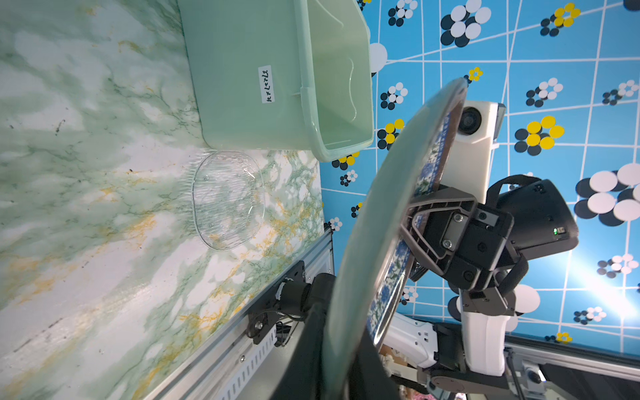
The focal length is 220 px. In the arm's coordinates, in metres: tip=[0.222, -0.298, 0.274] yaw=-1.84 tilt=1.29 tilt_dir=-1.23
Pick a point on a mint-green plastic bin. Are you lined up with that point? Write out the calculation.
Mint-green plastic bin: at (305, 107)
Going straight down, the gripper lands at: (19, 269)
Gap right in the picture ≈ 0.110 m
Gap up in the picture ≈ 0.143 m
Picture right, in the arm's axes = (cos(yaw), sin(yaw)) = (cos(-1.84), sin(-1.84)) = (-0.266, -0.964)
Picture up, in the arm's axes = (-sin(yaw), cos(yaw)) = (0.964, -0.266)
Move = gap right × picture right + gap up × picture up = 0.110 × (-0.266, -0.964) + 0.143 × (0.964, -0.266) = (0.109, -0.144) m
Target = tip + move = (0.222, -0.298) + (0.109, -0.144) = (0.331, -0.442) m
Distance to move = √(0.109² + (-0.144)²) = 0.181 m
Lined up (within 0.02 m)? 0.181 ≥ 0.02, so no
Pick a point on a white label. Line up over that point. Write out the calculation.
White label: at (265, 77)
Going straight down, the gripper lands at: (19, 269)
Gap right in the picture ≈ 0.114 m
Gap up in the picture ≈ 0.188 m
Picture right, in the arm's axes = (cos(yaw), sin(yaw)) = (cos(-1.84), sin(-1.84)) = (-0.266, -0.964)
Picture up, in the arm's axes = (-sin(yaw), cos(yaw)) = (0.964, -0.266)
Move = gap right × picture right + gap up × picture up = 0.114 × (-0.266, -0.964) + 0.188 × (0.964, -0.266) = (0.151, -0.160) m
Target = tip + move = (0.222, -0.298) + (0.151, -0.160) = (0.373, -0.458) m
Distance to move = √(0.151² + (-0.160)²) = 0.220 m
Already lined up (within 0.02 m)? 0.220 ≥ 0.02, so no
